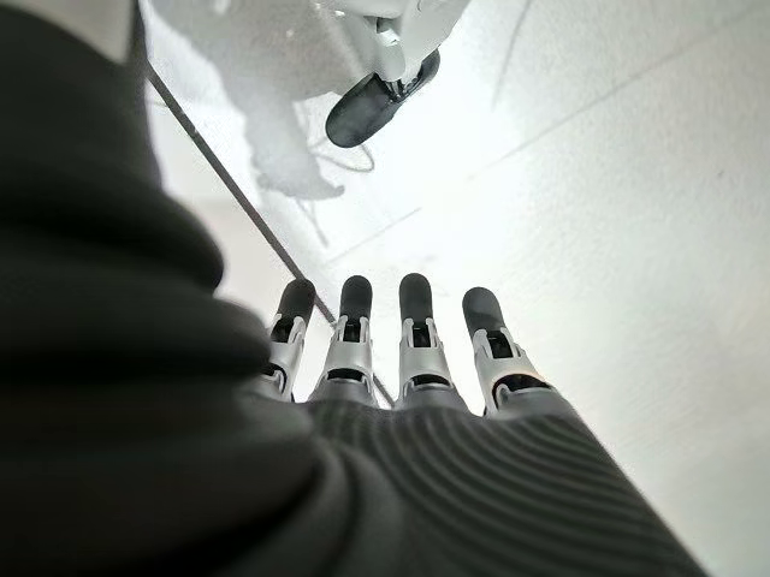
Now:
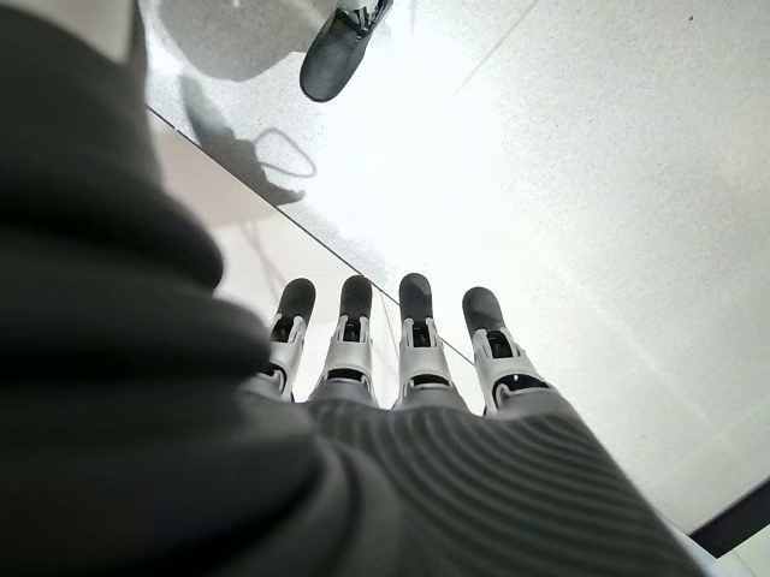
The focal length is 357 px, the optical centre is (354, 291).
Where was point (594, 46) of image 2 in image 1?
[618, 171]
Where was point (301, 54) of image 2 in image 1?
[335, 97]
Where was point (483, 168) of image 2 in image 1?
[480, 254]
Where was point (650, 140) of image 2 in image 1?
[652, 274]
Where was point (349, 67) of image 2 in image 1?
[377, 123]
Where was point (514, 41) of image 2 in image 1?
[540, 145]
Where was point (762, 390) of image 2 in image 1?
[707, 550]
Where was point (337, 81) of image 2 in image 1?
[363, 132]
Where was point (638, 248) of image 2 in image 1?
[615, 374]
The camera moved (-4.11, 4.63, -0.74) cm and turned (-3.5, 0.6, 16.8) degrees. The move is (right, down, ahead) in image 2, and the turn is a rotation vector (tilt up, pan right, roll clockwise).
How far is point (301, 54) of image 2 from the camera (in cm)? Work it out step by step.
In image 1: (335, 97)
Lens distortion: small
With the camera's turn undone = (335, 97) rotated by (3.5, -0.6, -16.8) degrees = (270, 83)
Parallax in x = 270 - 301 = -31 px
Pixels from centre = 270 - 354 = -84 px
Depth = (focal length · move right - pixels from centre · move ahead) / parallax = (357 · (-4.11) - (-84) · (-0.74)) / (-31) = (-1467.27 - 62.16) / (-31) = -1529.43 / (-31) = 49.3 cm
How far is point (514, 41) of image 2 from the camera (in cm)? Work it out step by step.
In image 1: (540, 145)
Lens distortion: small
With the camera's turn undone = (540, 145) rotated by (3.5, -0.6, -16.8) degrees = (487, 71)
Parallax in y = 71 - 41 = 30 px
Pixels from centre = 71 - 291 = -220 px
Depth = (focal length · move down - pixels from centre · move ahead) / parallax = (357 · 4.63 - (-220) · (-0.74)) / 30 = (1652.91 - 162.8) / 30 = 1490.11 / 30 = 49.7 cm
